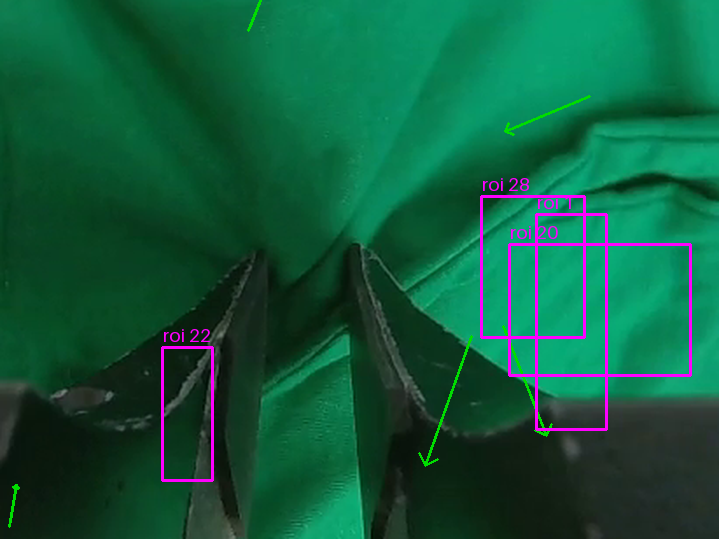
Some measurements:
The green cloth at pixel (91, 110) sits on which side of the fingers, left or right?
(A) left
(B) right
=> (A) left
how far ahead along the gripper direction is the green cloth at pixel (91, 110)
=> 0.7 centimeters
